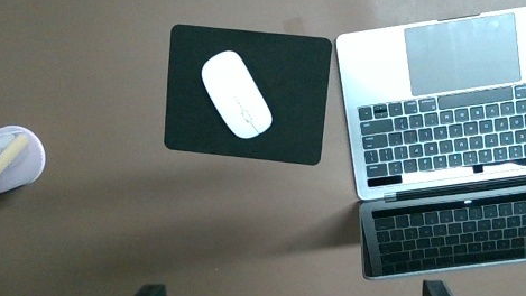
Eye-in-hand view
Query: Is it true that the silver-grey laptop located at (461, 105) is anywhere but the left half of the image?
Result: Yes
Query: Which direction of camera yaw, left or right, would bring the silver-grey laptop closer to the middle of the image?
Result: Right
